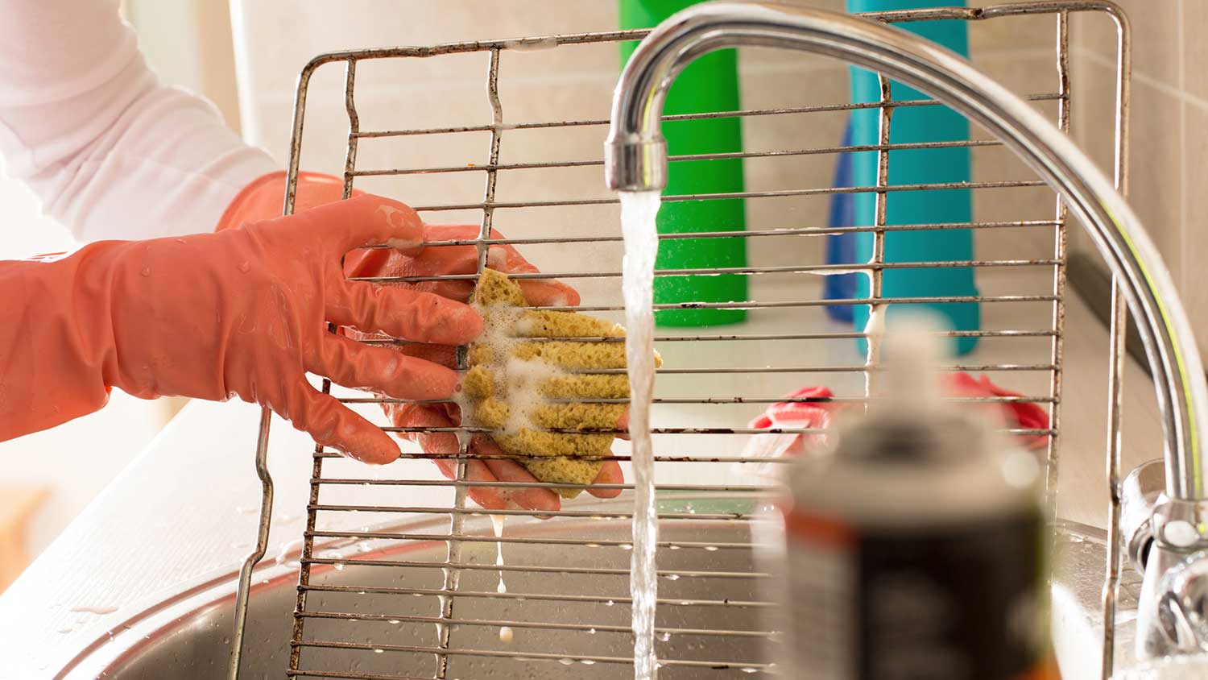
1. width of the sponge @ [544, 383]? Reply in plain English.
The true width of the sponge @ [544, 383] is 10.1 centimeters.
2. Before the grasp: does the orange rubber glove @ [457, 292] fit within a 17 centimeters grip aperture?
Yes
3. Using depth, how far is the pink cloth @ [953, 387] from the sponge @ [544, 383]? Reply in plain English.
The segment joining the pink cloth @ [953, 387] and the sponge @ [544, 383] has a length of 23.9 centimeters.
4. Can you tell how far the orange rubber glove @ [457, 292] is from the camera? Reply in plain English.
The z-distance from the camera to the orange rubber glove @ [457, 292] is 93.0 centimeters.
